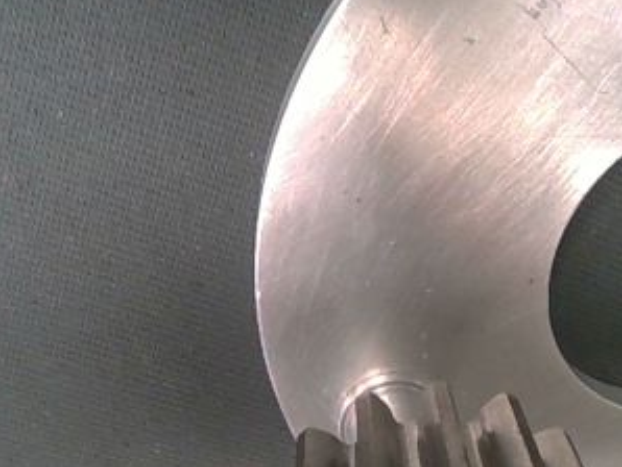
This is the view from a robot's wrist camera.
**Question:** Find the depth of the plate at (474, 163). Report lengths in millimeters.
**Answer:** 118mm

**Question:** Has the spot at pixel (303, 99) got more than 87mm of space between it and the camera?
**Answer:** Yes

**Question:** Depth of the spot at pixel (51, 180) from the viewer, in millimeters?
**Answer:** 122mm

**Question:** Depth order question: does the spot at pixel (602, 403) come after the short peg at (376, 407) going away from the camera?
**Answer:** Yes

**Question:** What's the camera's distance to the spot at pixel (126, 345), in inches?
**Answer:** 5.2in

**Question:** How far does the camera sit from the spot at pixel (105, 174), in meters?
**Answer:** 0.123m

